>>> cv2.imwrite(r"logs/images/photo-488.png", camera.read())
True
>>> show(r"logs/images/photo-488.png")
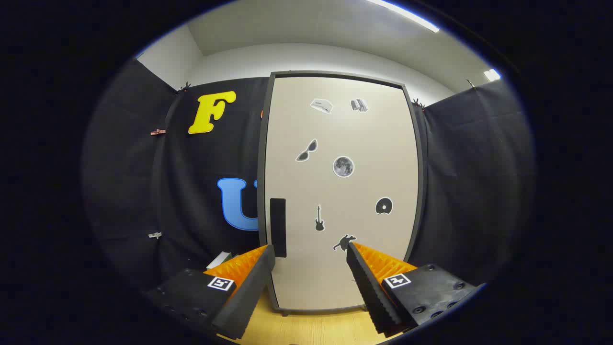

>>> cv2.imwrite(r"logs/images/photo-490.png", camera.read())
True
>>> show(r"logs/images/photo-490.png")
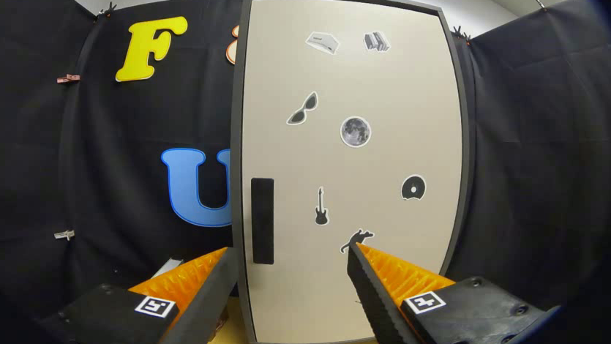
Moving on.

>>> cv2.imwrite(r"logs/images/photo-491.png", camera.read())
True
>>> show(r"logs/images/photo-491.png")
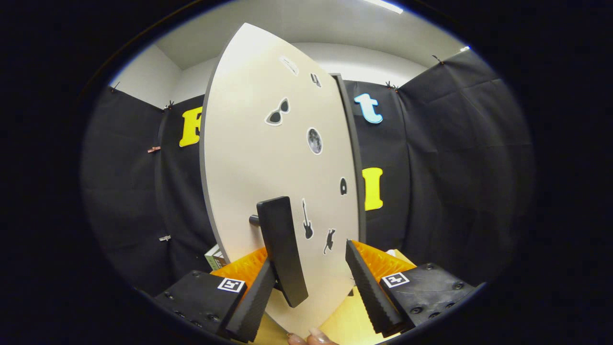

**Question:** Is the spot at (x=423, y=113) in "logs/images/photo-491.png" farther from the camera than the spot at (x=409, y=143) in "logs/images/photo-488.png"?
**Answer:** yep

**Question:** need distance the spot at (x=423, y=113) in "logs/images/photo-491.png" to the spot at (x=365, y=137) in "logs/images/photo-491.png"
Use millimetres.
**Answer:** 537

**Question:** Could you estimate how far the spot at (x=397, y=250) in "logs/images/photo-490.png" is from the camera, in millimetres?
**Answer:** 351

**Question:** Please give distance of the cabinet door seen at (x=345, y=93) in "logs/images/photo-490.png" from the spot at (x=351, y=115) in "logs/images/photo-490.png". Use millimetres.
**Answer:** 38

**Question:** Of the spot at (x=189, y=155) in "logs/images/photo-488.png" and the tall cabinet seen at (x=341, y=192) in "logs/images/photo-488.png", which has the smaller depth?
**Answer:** tall cabinet seen at (x=341, y=192) in "logs/images/photo-488.png"

